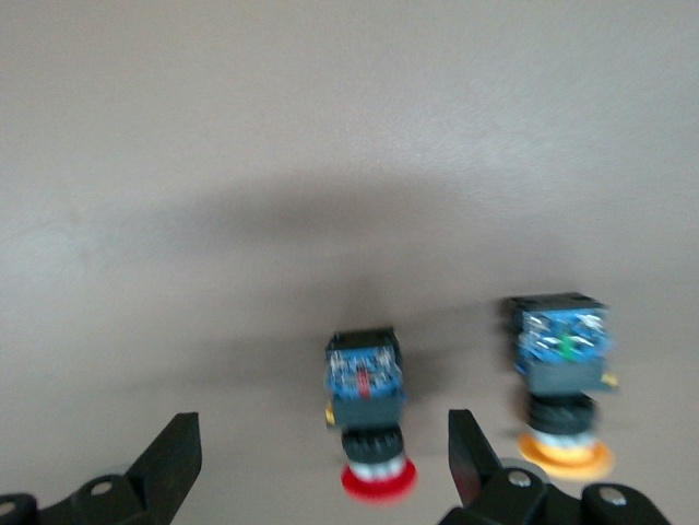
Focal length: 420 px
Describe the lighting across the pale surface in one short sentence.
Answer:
The lighting is soft and uneven, with blurry shadows across the middle of the surface.
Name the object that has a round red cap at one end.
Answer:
A push-button switch
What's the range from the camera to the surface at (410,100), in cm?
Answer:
The depth is 19.4 centimeters.
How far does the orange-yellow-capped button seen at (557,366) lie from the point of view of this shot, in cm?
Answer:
18.2 centimeters or so.
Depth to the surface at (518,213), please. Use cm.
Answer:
I'd estimate 19.9 centimeters.
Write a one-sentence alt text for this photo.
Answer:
Two push-button switches, one with a red cap and one with a yellow-orange cap, lie on a plain pale surface near black gripper fingers.
